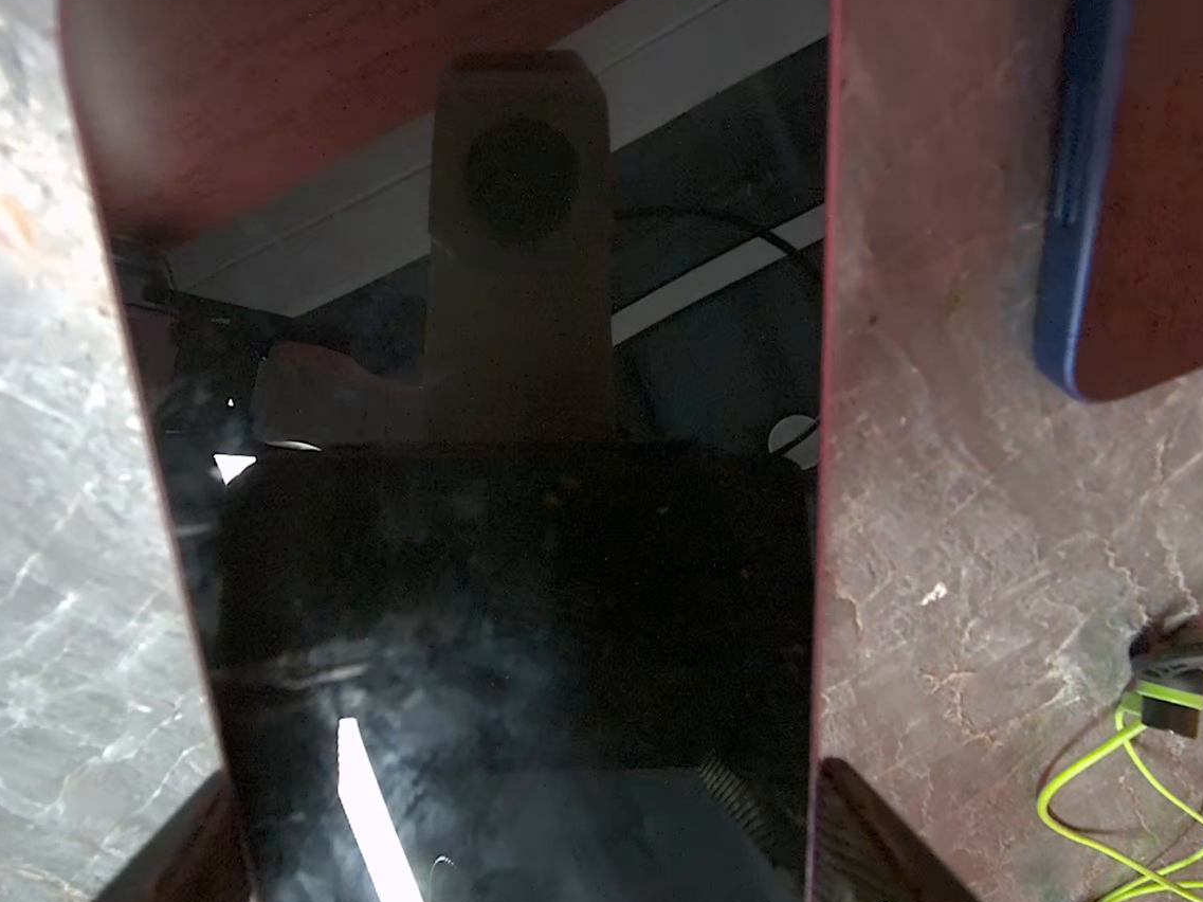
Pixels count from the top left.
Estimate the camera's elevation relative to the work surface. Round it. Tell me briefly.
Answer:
The camera is 3 in above the work surface.
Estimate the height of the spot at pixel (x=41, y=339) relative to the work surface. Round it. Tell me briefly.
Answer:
The spot at pixel (x=41, y=339) is 0 in above the work surface.
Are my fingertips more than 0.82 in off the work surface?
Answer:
Yep
